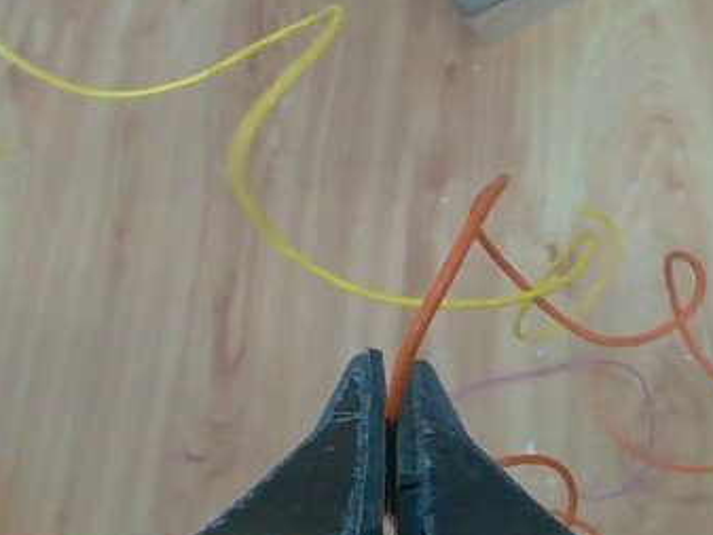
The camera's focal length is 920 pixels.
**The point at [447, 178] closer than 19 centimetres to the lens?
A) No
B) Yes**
A

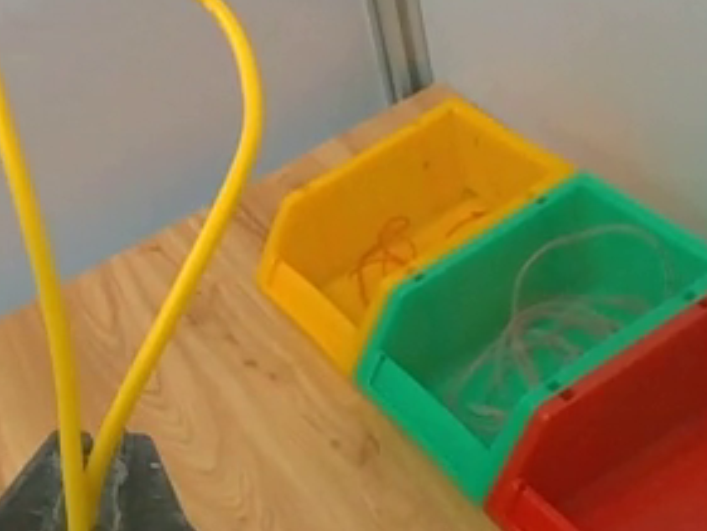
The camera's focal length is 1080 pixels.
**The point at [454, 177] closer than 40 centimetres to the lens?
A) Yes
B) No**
B

